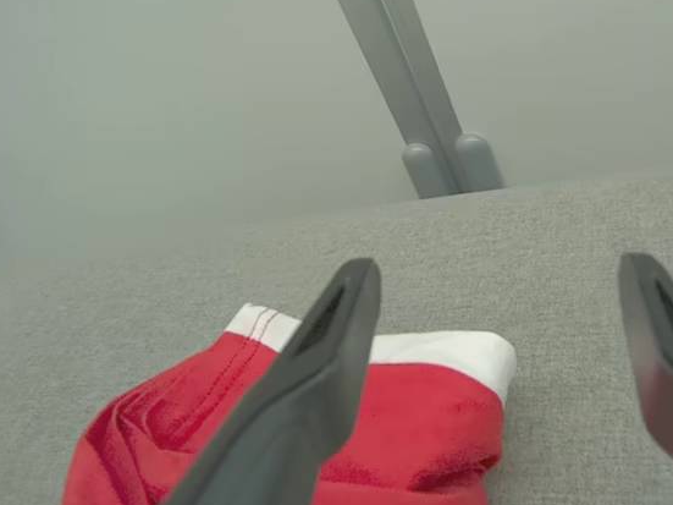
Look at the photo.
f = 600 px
Now determine: the shorts at (417, 473) or pixel (349, 27), which is farther from the camera?
Answer: Pixel (349, 27)
Camera distance of pixel (617, 165)?
Answer: 60.3 centimetres
Depth of pixel (100, 94) from the viewer?
Answer: 81.2 centimetres
What's the camera depth reading for pixel (474, 169)?
Answer: 67.8 centimetres
From the camera, how far is pixel (551, 478)?
Answer: 20.6 centimetres
dist pixel (474, 169) to the shorts at (417, 473)?
Answer: 53.6 centimetres
